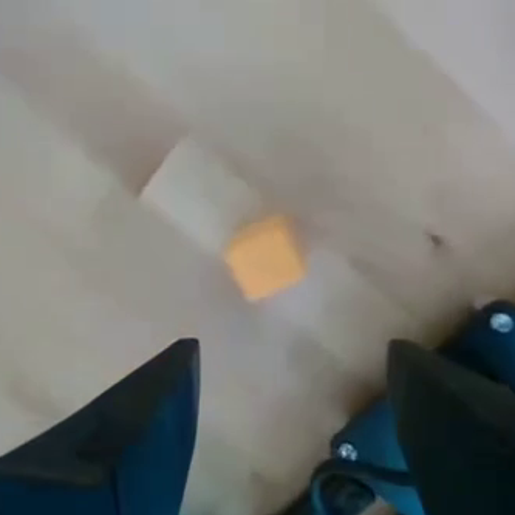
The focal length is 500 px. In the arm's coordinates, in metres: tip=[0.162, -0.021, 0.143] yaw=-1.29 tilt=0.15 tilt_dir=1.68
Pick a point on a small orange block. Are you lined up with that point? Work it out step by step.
Small orange block: pixel (265, 257)
Spot straight below the gripper: (314, 213)
Error right in the image: about -0.021 m
Error up in the image: about -0.016 m
Image right, in the arm's axes = (cos(yaw), sin(yaw)) = (cos(-1.29), sin(-1.29)) = (0.277, -0.961)
Image up, in the arm's axes = (-sin(yaw), cos(yaw)) = (0.961, 0.277)
Move = error right * image right + error up * image up = -0.021 * (0.277, -0.961) + (-0.016) * (0.961, 0.277) = (-0.021, 0.016) m
New position = tip + move = (0.162, -0.021) + (-0.021, 0.016) = (0.141, -0.005) m
Length of the move = sqrt((-0.021)^2 + 0.016^2) = 0.026 m
Lined up (within 0.02 m)? 0.026 >= 0.02, so no
